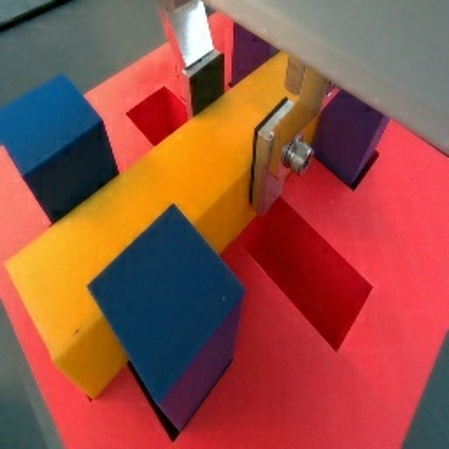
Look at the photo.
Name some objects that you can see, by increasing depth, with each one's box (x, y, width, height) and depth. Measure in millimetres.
1. blue block: [89, 205, 155, 225]; 73 mm
2. blue block: [0, 75, 118, 148]; 95 mm
3. purple block: [312, 91, 76, 97]; 149 mm
4. red board with slots: [0, 47, 449, 402]; 161 mm
5. purple block: [232, 23, 45, 63]; 171 mm

